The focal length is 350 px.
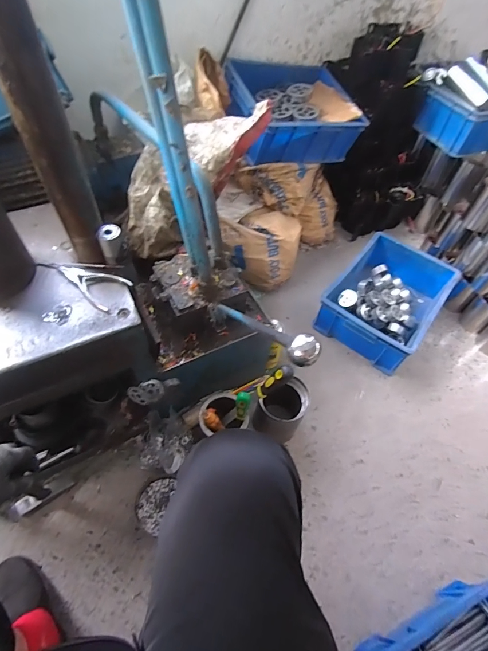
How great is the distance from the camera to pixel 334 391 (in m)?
0.99

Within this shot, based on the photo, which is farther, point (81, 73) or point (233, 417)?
point (81, 73)

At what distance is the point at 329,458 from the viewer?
2.925ft

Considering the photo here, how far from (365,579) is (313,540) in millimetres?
128

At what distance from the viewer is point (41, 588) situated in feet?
2.29

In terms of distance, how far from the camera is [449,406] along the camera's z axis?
996 millimetres

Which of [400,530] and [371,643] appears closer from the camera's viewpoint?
[371,643]

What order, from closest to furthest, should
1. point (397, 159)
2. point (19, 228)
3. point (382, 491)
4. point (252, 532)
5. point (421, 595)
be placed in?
point (252, 532)
point (19, 228)
point (421, 595)
point (382, 491)
point (397, 159)

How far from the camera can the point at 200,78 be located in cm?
88.7

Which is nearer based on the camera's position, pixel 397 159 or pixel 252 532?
pixel 252 532

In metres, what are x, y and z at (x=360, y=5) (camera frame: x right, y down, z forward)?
(0.377, -1.034, 1.131)

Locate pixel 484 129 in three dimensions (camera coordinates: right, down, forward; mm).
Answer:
(818, -666, 1189)

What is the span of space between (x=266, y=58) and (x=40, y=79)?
0.93 m

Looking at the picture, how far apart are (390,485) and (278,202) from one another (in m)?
0.87

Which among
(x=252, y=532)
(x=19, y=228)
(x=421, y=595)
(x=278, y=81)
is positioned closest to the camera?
(x=252, y=532)

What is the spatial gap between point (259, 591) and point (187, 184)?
542mm

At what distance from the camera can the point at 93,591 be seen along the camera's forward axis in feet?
2.35

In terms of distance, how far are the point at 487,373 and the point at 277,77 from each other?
1137 mm

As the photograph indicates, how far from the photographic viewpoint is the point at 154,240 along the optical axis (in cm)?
78.5

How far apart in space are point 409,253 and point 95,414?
42.24 inches

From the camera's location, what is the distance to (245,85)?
40.98 inches

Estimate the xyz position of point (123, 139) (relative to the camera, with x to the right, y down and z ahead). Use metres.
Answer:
(-0.319, -0.492, 0.927)

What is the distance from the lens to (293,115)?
103.9 centimetres
